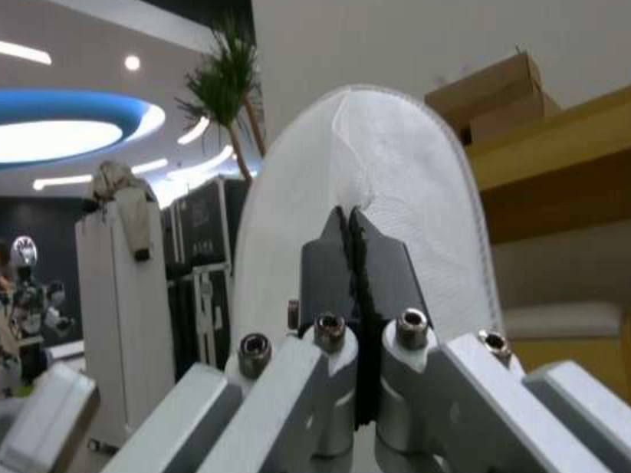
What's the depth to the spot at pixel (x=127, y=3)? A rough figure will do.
385 cm
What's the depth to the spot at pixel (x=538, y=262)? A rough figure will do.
138 cm
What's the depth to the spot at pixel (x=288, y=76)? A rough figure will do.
216 cm
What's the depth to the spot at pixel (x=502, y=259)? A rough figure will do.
145 cm
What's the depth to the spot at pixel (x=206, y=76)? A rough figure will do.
247 cm
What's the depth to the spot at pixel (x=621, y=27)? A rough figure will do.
120 cm
